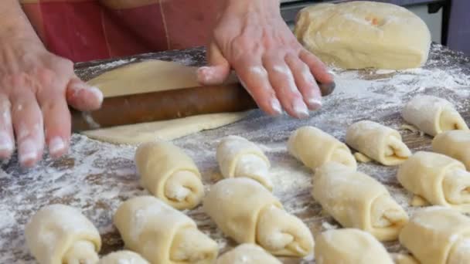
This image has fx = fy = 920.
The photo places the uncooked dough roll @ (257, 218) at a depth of 788 mm.
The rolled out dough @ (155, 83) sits 1059 mm from the camera.
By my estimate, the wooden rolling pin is 982 mm from the camera.
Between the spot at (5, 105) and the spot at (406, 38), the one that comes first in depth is the spot at (5, 105).
